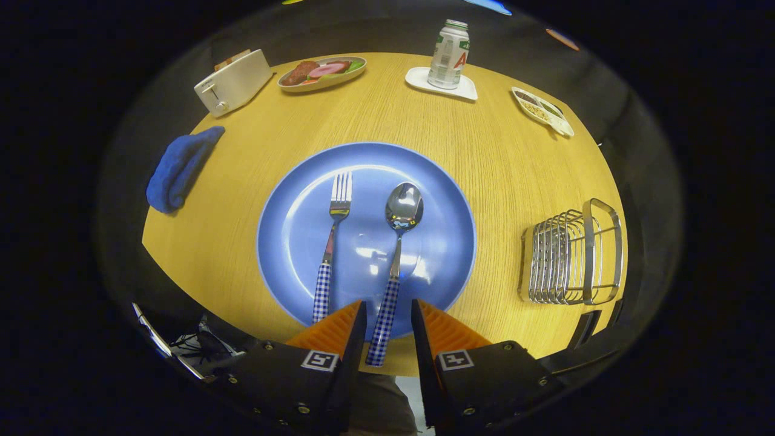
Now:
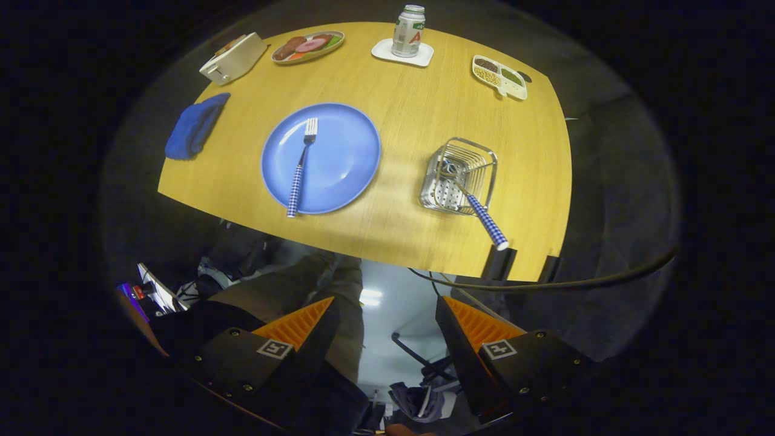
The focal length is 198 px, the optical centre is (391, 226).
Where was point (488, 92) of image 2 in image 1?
[543, 131]
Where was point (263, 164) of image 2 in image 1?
[261, 244]
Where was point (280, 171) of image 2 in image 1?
[290, 264]
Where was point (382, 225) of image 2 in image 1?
hidden
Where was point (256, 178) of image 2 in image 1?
[252, 264]
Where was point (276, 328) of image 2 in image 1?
on the gripper
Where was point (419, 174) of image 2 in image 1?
[516, 256]
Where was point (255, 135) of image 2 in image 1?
[251, 191]
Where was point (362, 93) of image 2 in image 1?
[412, 134]
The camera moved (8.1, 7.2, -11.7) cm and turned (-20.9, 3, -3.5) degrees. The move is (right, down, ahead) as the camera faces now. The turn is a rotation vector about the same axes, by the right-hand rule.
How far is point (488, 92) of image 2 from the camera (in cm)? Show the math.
In image 1: (543, 131)
Lens distortion: too large to triangulate
Depth by eye ≈ 29.8 cm
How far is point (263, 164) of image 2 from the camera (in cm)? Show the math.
In image 1: (261, 244)
Lens distortion: too large to triangulate
Depth by eye ≈ 26.2 cm
